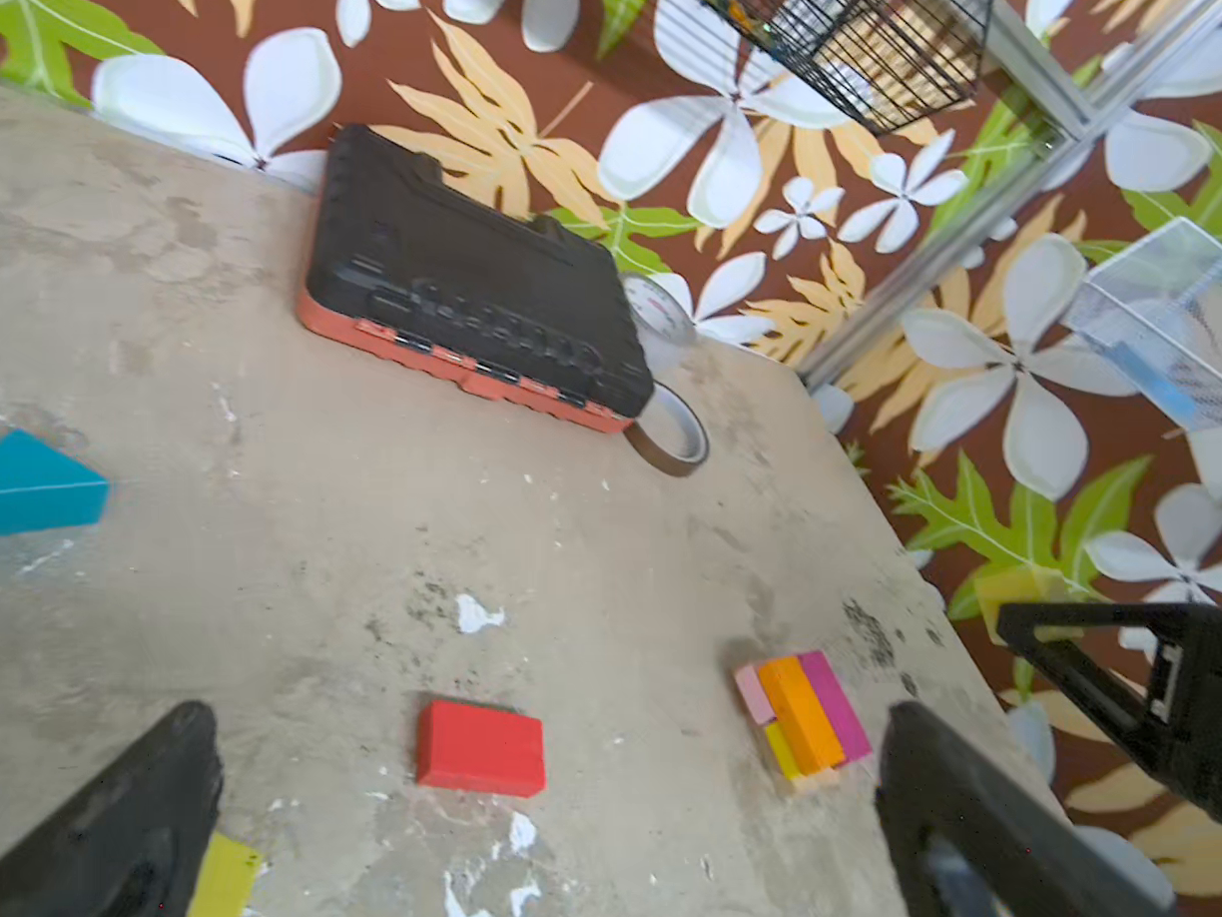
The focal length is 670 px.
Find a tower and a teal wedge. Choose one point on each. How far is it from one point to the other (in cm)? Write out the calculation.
Tower: at (803, 711), depth ≈ 39.9 cm
Teal wedge: at (11, 493), depth ≈ 25.6 cm
Offset in the image plane ≈ 38.5 cm
Depth offset = 39.9 - 25.6 = 14.3 cm
Total distance = sqrt(offset in the image plane^2 + depth offset^2) = sqrt(38.5^2 + 14.3^2) = 41.1 cm
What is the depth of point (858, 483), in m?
0.760
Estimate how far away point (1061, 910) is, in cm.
6.3
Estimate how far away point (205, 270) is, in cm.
42.1
